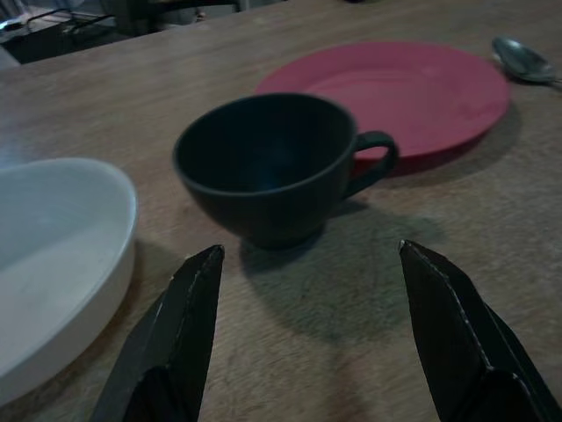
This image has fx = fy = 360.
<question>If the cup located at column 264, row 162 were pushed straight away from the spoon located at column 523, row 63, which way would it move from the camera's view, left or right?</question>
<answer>left</answer>
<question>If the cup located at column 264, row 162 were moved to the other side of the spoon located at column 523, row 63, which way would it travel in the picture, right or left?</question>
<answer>right</answer>
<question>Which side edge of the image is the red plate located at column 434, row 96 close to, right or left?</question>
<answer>right</answer>
